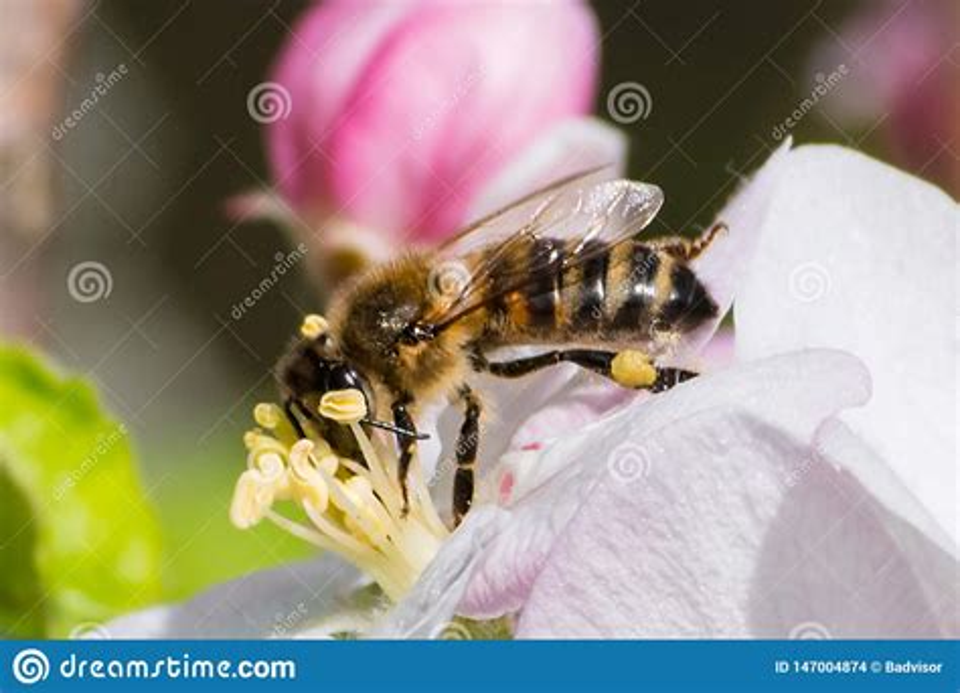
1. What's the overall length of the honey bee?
Best guess, 1.5 cm.
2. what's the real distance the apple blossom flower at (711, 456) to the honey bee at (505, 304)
Just about 1.8 cm.
